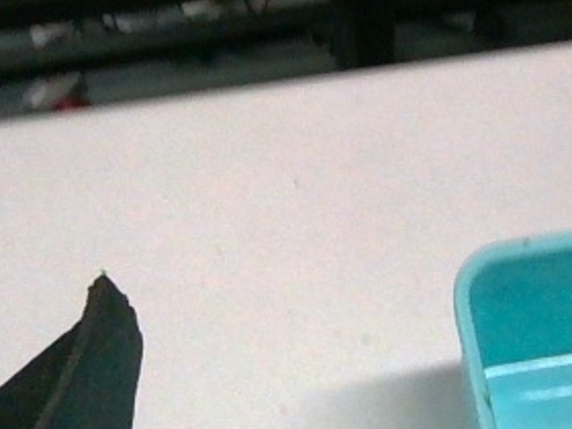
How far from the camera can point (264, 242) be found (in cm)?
33.7

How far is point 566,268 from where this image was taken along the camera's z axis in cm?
22.0

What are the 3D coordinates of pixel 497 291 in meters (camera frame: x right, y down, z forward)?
(0.059, 0.022, 0.229)

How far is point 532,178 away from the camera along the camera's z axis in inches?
13.24

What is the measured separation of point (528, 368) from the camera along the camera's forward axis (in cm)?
29.5

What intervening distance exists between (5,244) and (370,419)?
0.526ft

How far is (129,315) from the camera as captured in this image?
0.10m

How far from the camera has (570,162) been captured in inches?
13.30

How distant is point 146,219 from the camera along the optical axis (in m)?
0.35

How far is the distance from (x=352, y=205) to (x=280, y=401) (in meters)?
0.08

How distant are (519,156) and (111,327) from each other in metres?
0.28

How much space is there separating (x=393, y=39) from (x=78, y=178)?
1.379 feet

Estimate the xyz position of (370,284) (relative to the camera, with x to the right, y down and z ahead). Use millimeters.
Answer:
(34, 27, 324)

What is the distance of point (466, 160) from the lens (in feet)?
1.13

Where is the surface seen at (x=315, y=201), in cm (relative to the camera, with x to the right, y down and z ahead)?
(1.3, -0.5, 34.2)

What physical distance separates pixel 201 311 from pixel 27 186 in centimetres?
9.4

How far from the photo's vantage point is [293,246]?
33.5 cm

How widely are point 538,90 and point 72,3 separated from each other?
419mm
